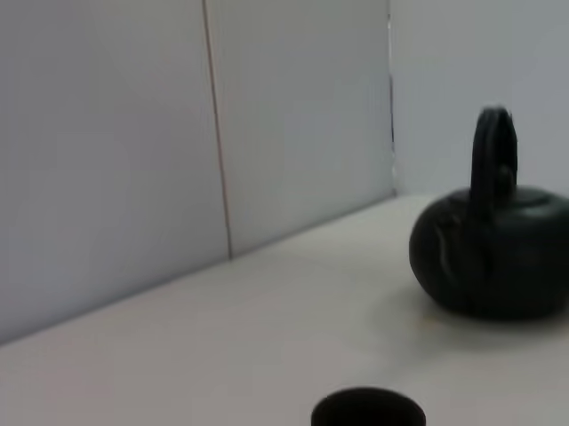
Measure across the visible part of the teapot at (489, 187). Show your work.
True size ≈ 15.2 cm
Opposite edges: (489, 108), (489, 319)
Apparent size = 319 - 108 = 211 px
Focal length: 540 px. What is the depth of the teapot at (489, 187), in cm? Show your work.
Depth = focal length × true size / apparent size = 540 × 15.2 / 211 = 38.9 cm
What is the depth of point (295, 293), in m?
0.498
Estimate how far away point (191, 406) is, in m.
0.324
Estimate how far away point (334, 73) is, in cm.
76.1
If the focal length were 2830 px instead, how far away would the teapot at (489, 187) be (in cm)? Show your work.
Depth = focal length × true size / apparent size = 2830 × 15.2 / 211 = 203.9 cm
